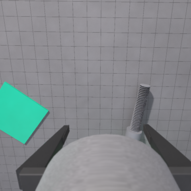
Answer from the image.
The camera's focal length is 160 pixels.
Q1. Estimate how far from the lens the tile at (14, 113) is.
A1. Approximately 10.5 inches.

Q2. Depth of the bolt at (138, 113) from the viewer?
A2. Approximately 9.4 inches.

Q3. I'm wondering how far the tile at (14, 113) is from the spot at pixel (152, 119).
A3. Approximately 8.9 inches.

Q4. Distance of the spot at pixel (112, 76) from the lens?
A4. Approximately 9.5 inches.

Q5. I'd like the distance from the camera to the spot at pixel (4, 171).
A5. Approximately 12.1 inches.

